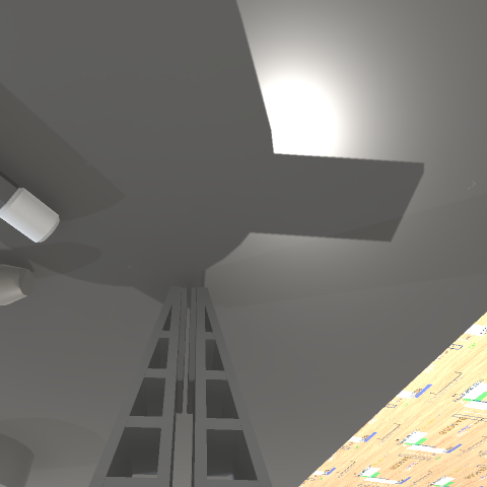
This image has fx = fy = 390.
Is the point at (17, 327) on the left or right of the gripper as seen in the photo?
left
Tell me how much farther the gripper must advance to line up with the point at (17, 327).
6 millimetres
